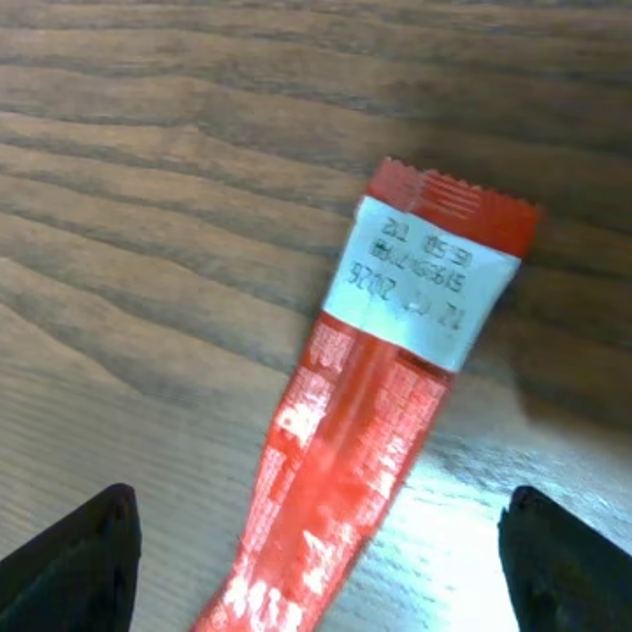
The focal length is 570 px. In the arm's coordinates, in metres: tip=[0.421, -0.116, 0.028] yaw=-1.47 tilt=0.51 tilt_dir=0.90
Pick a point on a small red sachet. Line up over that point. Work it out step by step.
Small red sachet: pixel (441, 236)
Spot straight below the gripper: (360, 462)
Error right in the picture ≈ 0.016 m
Error up in the picture ≈ 0.048 m
Picture right, in the arm's axes = (cos(yaw), sin(yaw)) = (cos(-1.47), sin(-1.47)) = (0.101, -0.995)
Picture up, in the arm's axes = (-sin(yaw), cos(yaw)) = (0.995, 0.101)
Move = error right × picture right + error up × picture up = 0.016 × (0.101, -0.995) + 0.048 × (0.995, 0.101) = (0.049, -0.011) m
Target = tip + move = (0.421, -0.116) + (0.049, -0.011) = (0.470, -0.127) m
Length of the move = √(0.049² + (-0.011)²) = 0.050 m
Lined up before the move (within 0.02 m)? 0.050 ≥ 0.02, so no
